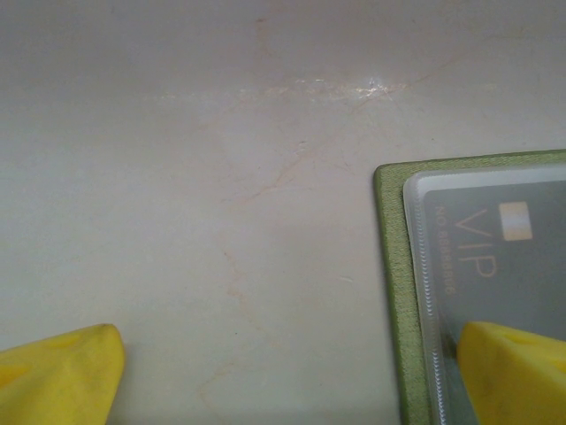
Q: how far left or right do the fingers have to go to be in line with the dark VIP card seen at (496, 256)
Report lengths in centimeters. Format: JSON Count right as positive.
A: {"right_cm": 5.8}
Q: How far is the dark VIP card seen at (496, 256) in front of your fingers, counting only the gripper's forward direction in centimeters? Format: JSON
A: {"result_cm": 1.3}
